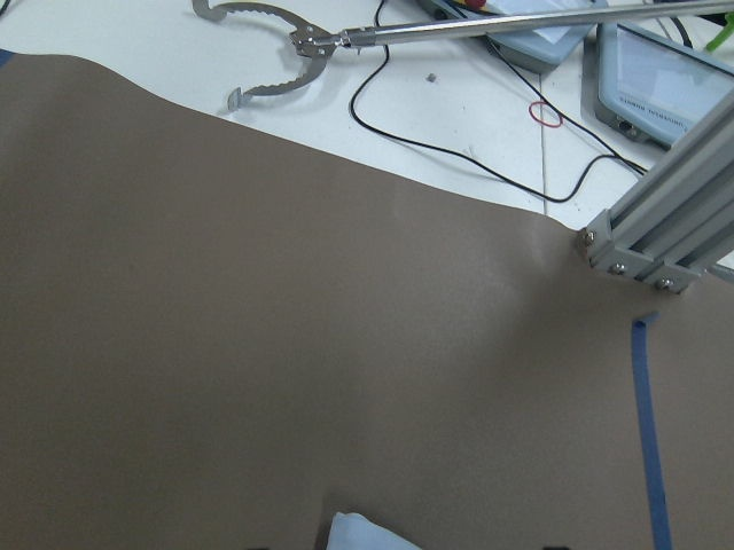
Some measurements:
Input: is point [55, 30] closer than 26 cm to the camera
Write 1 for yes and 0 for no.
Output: 0
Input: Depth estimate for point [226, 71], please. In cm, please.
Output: 50.1
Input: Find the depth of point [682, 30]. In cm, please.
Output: 84.5
